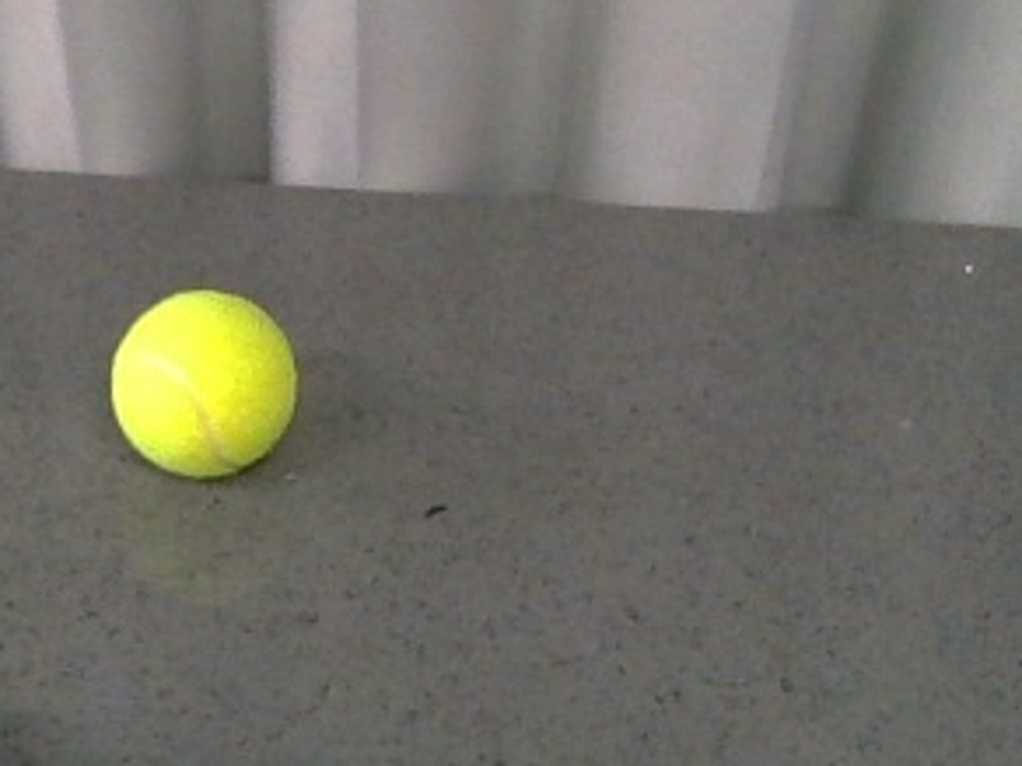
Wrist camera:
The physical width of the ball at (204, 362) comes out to 6.6 centimeters.
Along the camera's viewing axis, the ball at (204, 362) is 49.6 centimeters out.
